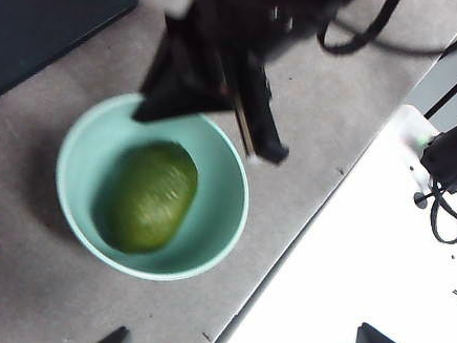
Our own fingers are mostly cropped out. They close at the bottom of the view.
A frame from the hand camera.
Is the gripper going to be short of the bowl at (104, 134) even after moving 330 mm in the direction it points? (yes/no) no
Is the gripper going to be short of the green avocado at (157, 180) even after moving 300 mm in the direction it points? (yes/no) no
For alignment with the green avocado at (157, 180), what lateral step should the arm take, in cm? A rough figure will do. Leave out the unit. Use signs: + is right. -6
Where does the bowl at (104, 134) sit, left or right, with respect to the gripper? left
